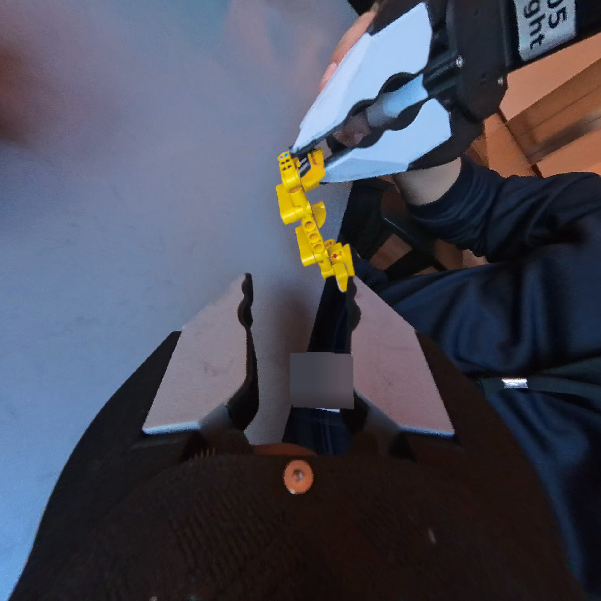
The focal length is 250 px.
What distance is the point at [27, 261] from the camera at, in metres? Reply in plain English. The distance from the camera to the point at [27, 261] is 0.123 m.
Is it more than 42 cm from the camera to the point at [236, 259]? no
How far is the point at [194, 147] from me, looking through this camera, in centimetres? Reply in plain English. Along the camera's viewing axis, the point at [194, 147] is 19.2 cm out.
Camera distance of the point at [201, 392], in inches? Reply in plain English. From the lens, the point at [201, 392] is about 2.8 in away.
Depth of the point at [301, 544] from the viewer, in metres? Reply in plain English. The point at [301, 544] appears at a camera distance of 0.042 m.
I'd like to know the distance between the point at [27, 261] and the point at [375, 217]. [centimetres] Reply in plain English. From the point at [27, 261] to the point at [375, 217] it is 83.2 cm.
